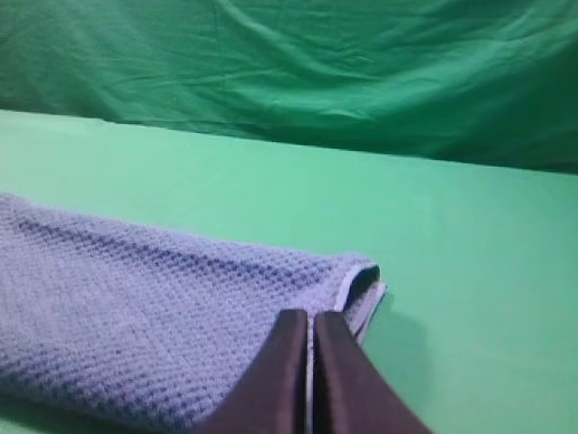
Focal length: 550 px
[INFO] the spot at (x=426, y=207) distance from the towel at (x=117, y=305): 33.1 cm
[INFO] estimated 3D distance, the spot at (x=559, y=320) to the spot at (x=243, y=199): 34.0 cm
[INFO] the spot at (x=467, y=83) / the spot at (x=360, y=200) distance: 21.4 cm
[INFO] the spot at (x=467, y=83) z-depth: 67.3 cm
